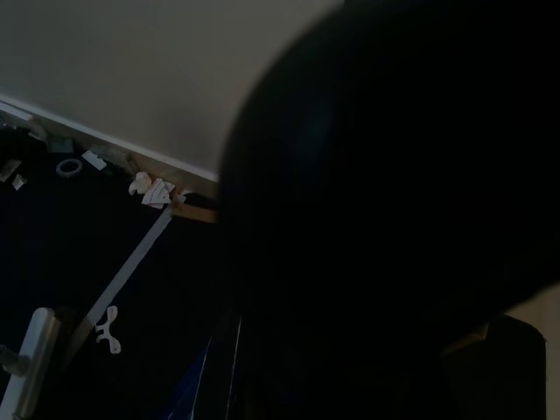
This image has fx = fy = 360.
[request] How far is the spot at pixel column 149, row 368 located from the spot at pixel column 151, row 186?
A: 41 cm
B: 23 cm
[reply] A
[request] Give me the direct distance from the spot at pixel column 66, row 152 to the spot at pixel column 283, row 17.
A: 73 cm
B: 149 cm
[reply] A
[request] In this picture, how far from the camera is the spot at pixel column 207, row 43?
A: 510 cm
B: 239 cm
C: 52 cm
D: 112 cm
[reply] C
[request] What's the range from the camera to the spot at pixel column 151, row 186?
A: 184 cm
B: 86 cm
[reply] B
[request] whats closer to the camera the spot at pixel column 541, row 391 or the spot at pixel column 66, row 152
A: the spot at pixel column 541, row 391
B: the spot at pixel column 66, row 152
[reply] A
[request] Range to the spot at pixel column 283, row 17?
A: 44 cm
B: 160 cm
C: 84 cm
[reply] A
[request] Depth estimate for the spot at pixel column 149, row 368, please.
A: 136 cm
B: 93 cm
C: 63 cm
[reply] C
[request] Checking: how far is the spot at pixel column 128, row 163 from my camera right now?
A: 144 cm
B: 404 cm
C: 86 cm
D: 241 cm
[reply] C
